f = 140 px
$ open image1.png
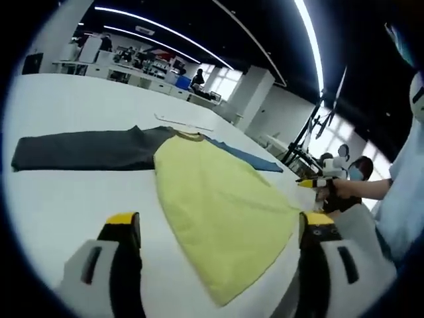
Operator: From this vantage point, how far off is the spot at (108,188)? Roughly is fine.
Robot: 0.14 metres
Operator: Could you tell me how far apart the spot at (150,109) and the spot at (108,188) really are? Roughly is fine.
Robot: 0.44 metres
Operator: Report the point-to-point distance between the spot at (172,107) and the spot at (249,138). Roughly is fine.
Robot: 0.58 metres
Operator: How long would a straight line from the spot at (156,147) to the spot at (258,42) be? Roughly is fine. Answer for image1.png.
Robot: 3.72 metres
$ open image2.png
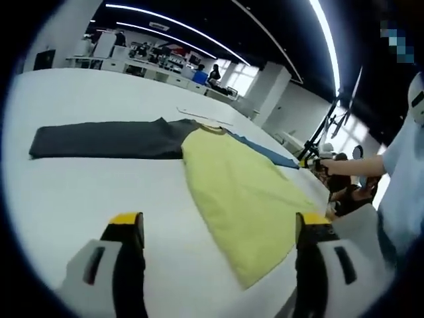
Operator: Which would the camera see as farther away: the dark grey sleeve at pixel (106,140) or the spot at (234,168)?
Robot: The spot at (234,168)
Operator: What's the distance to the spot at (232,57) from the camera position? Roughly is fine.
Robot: 5.60 metres
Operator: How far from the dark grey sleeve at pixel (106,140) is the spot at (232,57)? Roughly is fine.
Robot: 7.28 metres
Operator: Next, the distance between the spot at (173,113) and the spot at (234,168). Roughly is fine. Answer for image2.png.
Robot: 0.28 metres
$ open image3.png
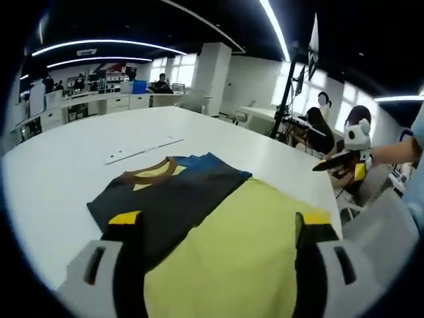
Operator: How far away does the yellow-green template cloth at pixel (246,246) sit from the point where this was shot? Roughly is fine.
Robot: 0.17 metres
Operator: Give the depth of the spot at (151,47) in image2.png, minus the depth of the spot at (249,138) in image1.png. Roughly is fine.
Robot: 2.72 metres
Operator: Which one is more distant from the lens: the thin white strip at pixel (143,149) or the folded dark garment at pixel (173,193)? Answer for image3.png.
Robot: The thin white strip
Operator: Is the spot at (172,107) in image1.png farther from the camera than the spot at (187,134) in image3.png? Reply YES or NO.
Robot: YES
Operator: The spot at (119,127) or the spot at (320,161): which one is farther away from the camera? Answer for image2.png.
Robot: The spot at (320,161)
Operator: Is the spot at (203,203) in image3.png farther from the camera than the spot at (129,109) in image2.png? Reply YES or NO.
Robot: NO
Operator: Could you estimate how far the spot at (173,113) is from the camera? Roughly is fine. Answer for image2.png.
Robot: 0.43 metres
